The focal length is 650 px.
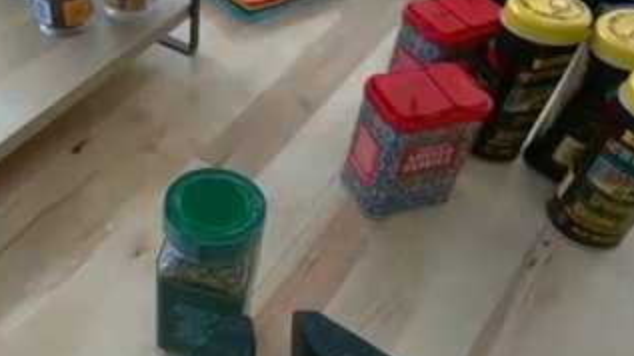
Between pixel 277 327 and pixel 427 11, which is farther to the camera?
pixel 427 11

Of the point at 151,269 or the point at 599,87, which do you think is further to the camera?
the point at 599,87

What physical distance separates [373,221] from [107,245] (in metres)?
0.17

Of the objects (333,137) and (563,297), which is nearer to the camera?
(563,297)

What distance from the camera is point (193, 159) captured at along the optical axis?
17.40 inches

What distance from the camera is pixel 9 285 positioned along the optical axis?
13.59 inches

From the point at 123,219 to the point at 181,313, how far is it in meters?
0.11

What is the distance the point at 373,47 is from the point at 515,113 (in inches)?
6.25

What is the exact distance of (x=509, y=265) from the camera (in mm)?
422

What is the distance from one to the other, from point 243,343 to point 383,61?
1.604 ft

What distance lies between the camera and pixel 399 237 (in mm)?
423

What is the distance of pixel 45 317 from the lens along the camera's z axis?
33.6cm

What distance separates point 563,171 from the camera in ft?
1.54

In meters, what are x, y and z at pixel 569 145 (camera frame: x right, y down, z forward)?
(0.161, -0.020, 0.458)

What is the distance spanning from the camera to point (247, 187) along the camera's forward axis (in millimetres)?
282

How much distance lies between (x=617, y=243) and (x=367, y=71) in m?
0.22

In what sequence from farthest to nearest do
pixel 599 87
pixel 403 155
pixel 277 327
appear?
1. pixel 599 87
2. pixel 403 155
3. pixel 277 327

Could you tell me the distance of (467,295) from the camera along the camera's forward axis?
0.40 m

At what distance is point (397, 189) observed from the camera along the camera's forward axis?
41.5 centimetres

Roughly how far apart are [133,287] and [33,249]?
67 millimetres

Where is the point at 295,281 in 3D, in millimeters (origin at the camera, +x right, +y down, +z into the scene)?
(-14, 61, 384)

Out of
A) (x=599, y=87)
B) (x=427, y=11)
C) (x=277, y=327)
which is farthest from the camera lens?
(x=427, y=11)

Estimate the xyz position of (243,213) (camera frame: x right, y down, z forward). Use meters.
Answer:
(-0.032, 0.015, 0.274)
